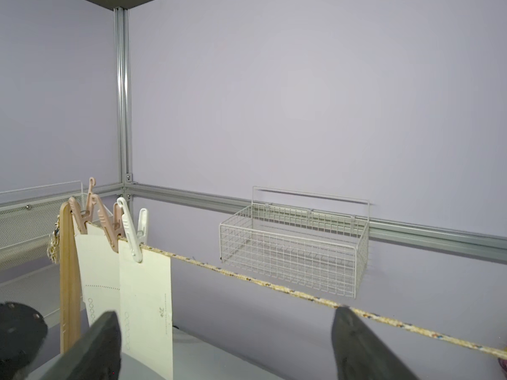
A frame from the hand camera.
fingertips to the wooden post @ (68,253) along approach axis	27.3 cm
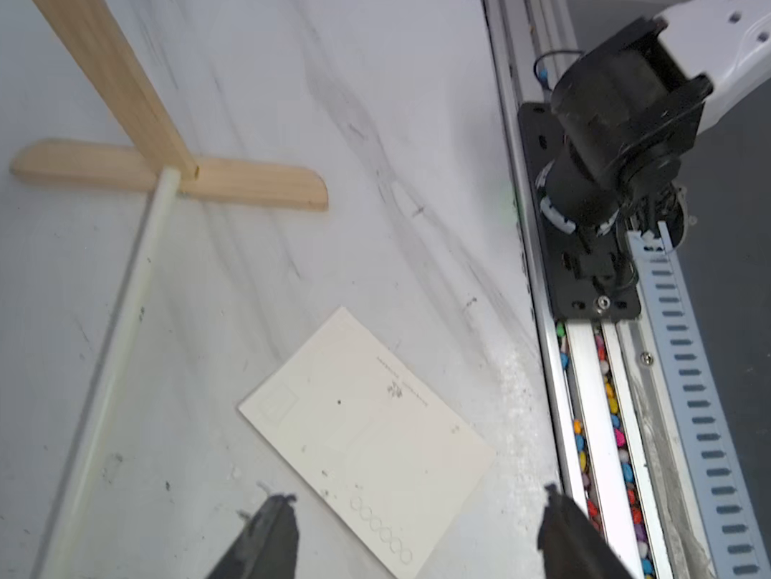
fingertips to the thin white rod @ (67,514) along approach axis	12.0 cm
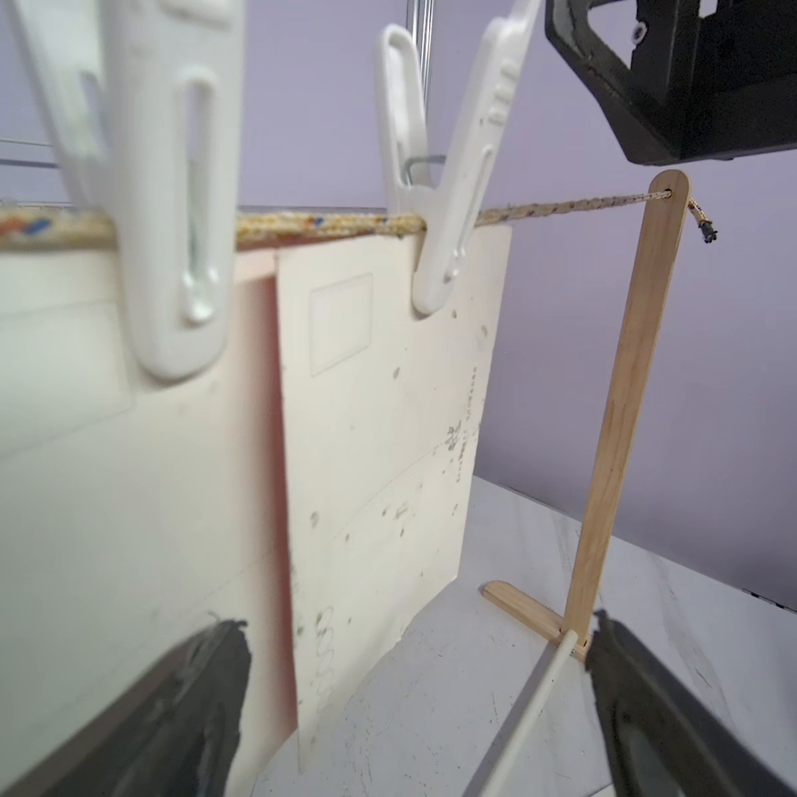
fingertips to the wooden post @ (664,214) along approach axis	28.6 cm
